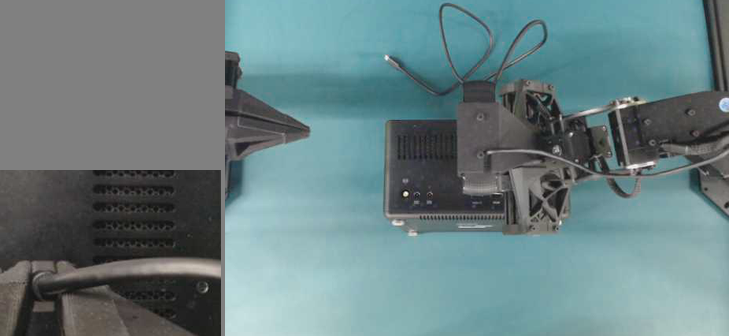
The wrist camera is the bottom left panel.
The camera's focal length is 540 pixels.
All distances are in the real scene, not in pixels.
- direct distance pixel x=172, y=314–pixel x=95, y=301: 7.7 centimeters.
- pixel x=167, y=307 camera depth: 19.7 centimeters.
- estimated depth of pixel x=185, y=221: 19.9 centimeters.
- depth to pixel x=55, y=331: 19.1 centimeters.
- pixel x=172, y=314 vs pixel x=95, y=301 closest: Pixel x=95, y=301.
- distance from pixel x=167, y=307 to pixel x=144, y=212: 3.5 centimeters.
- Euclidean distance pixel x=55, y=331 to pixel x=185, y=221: 6.1 centimeters.
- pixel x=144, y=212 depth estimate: 19.8 centimeters.
